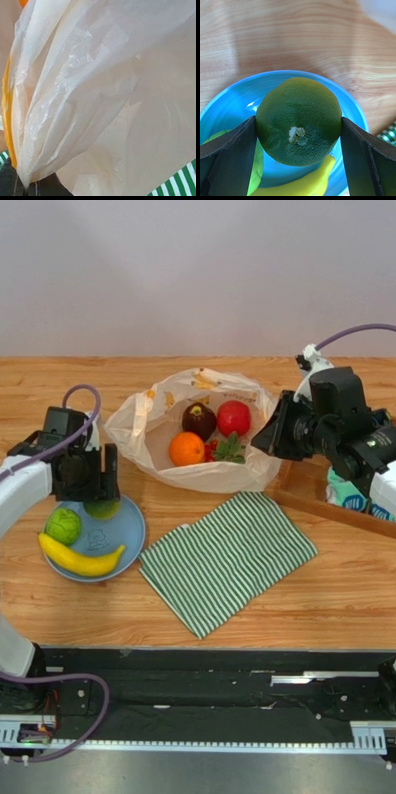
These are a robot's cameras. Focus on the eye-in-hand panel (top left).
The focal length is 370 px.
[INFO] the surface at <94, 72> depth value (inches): 4.3
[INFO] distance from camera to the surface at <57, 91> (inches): 4.2
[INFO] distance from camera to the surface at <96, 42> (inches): 4.4
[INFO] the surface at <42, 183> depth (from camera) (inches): 4.2
